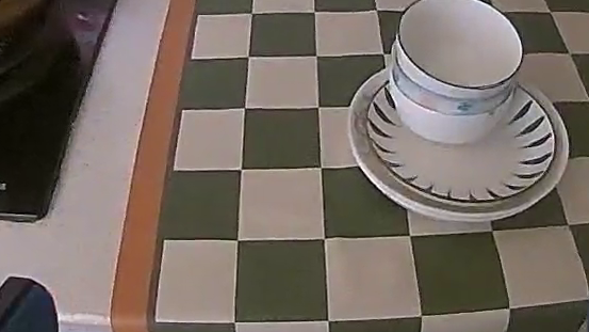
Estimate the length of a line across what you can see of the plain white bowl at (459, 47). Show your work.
Actual span ≈ 10.9 cm
Edges: (398, 27), (518, 68)
Apparent span = √((518 - 398)² + (68 - 27)²) = 127 px
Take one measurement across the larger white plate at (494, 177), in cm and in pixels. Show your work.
Actual span ≈ 19.9 cm
Edges: (349, 141), (567, 159)
Apparent span = √((567 - 349)² + (159 - 141)²) = 219 px
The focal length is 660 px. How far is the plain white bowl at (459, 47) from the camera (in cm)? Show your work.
Depth = focal length × actual span / apparent span = 660 × 10.9 / 127 = 56.6 cm
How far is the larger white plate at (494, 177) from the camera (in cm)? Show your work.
Depth = focal length × actual span / apparent span = 660 × 19.9 / 219 = 60.0 cm
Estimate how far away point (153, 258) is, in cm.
53.6
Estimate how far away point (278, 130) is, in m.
0.646
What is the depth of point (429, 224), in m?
0.564
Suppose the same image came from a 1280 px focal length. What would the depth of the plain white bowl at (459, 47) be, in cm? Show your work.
Depth = focal length × actual span / apparent span = 1280 × 10.9 / 127 = 109.9 cm
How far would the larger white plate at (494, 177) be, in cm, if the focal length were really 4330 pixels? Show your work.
Depth = focal length × actual span / apparent span = 4330 × 19.9 / 219 = 393.5 cm
